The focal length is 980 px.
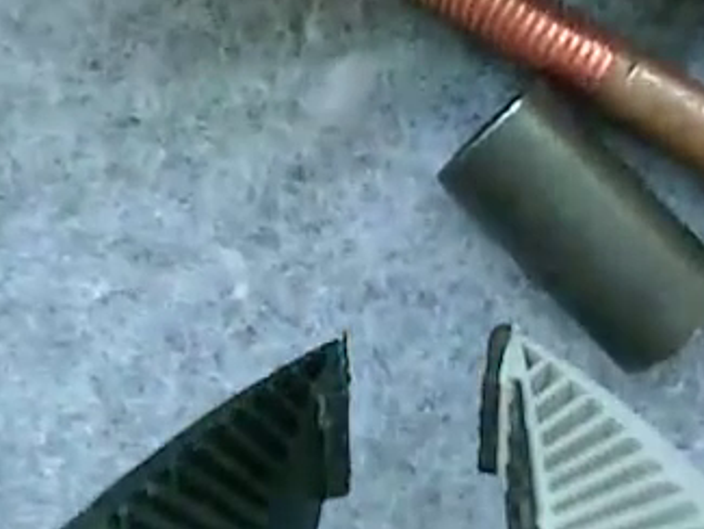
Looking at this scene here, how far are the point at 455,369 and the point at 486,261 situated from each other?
17 millimetres

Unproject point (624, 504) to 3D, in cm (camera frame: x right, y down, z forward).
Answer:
(2.6, 2.3, 9.2)

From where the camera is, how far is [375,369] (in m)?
0.146

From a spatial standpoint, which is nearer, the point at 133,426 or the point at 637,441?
the point at 637,441

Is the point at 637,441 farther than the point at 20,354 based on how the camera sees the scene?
No

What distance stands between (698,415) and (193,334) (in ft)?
0.246

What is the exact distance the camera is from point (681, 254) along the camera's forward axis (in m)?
0.129

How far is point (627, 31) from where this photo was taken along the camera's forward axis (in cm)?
13.3

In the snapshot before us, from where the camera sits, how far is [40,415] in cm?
15.4

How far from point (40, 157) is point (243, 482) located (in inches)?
2.61

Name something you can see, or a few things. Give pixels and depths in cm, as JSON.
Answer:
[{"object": "long copper bolt", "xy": [689, 124], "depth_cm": 12.8}, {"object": "loose black sleeve", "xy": [585, 226], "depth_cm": 12.9}]

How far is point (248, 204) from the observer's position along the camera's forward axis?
14.4cm

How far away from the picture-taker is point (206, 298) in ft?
0.484

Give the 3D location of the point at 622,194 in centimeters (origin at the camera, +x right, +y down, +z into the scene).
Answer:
(3.6, -0.9, 12.9)

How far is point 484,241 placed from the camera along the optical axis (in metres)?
0.141

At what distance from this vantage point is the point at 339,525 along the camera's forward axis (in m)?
0.150

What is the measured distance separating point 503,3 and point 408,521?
0.077 metres
